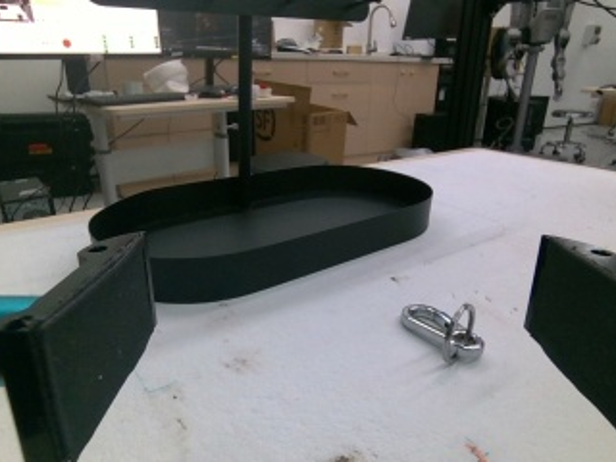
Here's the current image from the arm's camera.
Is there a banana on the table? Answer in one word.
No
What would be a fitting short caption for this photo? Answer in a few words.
Metal clip beside a black oval tray
How far away from the viewer does the spot at pixel column 168, row 52 sit? (Unit: meters)
1.68 metres
Calculate the distance from the black oval tray at column 276, row 226 to the spot at pixel column 168, row 52. (Unit: meters)
1.59 metres
Please identify which of the spot at pixel column 586, row 428 and the black oval tray at column 276, row 226 is nearest the camera.
the spot at pixel column 586, row 428
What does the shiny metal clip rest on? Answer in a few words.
The white tabletop
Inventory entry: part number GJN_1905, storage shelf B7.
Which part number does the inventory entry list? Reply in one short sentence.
The part number listed is GJN_1905.
